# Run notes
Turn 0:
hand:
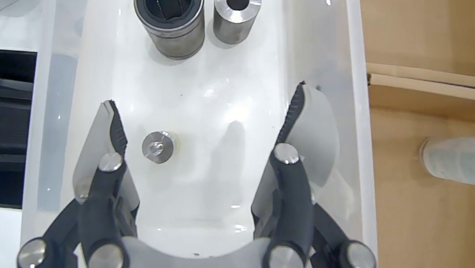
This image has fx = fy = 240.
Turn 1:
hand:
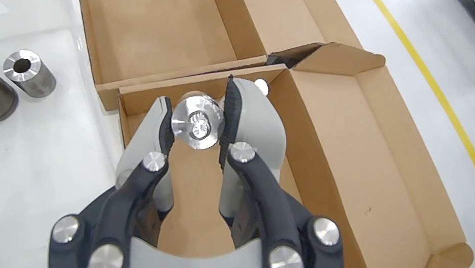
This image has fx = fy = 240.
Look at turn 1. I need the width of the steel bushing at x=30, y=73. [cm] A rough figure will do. 4 centimeters
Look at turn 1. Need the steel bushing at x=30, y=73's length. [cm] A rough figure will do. 6 centimeters
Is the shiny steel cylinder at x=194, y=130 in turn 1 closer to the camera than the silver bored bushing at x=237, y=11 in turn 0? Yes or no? yes
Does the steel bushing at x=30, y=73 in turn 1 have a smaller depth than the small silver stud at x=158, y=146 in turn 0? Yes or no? no
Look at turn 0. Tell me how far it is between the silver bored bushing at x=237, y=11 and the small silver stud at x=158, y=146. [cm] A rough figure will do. 13 centimeters
